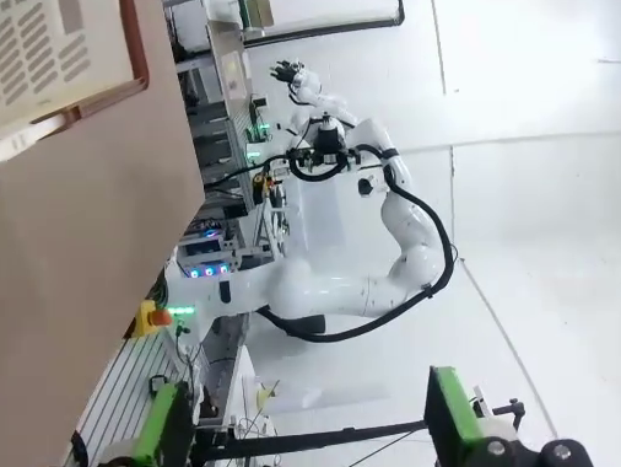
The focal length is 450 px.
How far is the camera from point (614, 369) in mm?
2564

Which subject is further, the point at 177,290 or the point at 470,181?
the point at 470,181

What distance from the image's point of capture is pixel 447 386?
0.401 feet

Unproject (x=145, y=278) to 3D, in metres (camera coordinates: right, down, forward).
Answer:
(-0.293, 0.077, 0.750)

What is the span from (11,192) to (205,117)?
276.1 cm

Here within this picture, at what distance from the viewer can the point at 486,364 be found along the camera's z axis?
3063mm

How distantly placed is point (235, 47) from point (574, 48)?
332.5cm

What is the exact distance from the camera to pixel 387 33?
3.800 m

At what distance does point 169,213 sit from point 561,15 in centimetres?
435.3

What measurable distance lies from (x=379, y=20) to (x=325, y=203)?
5.878ft

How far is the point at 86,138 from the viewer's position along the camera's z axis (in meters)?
0.603

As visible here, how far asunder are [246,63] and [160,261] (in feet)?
8.428

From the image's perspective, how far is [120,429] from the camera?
787mm

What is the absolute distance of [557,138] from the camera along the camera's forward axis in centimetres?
407.0

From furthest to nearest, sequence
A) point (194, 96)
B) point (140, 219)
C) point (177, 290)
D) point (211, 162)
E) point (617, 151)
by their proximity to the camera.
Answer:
1. point (617, 151)
2. point (194, 96)
3. point (211, 162)
4. point (177, 290)
5. point (140, 219)

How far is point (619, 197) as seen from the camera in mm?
4252

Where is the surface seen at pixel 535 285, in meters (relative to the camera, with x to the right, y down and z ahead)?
(2.061, 0.444, 3.692)

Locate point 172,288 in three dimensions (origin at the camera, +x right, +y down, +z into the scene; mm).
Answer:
(-359, 140, 1114)

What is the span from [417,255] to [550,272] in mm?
3374

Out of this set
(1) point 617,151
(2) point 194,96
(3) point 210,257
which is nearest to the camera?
(3) point 210,257

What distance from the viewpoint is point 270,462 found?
1514mm

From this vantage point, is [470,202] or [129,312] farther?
[470,202]
